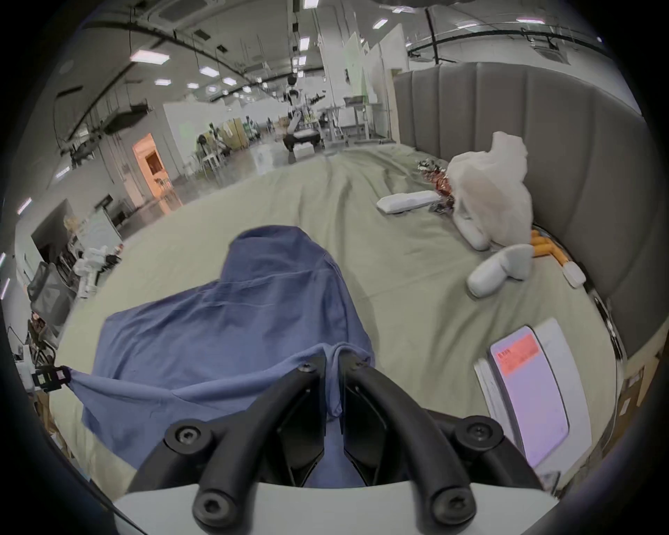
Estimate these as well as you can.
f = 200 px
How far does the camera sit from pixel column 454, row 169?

around 0.297 metres

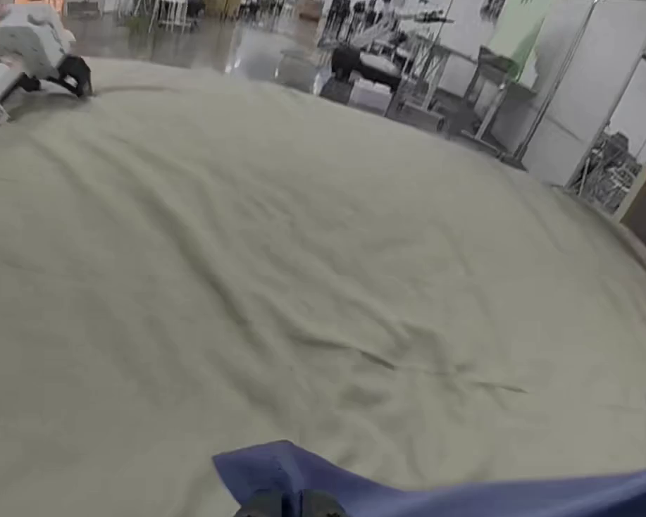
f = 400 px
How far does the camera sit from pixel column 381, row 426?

around 0.243 metres

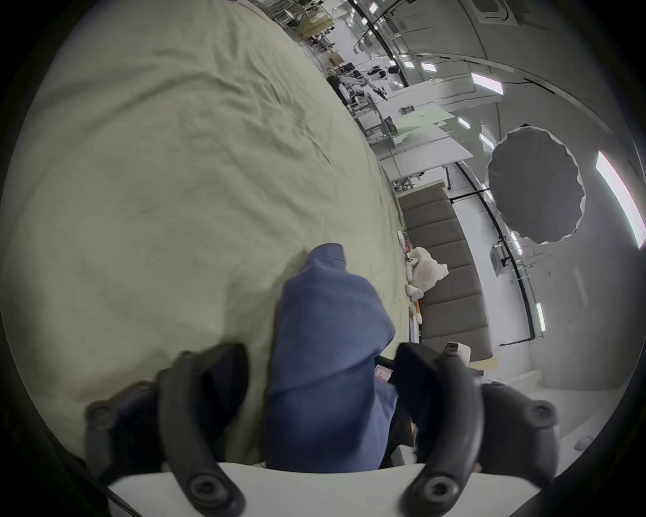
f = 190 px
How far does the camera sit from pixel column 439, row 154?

around 2.408 metres

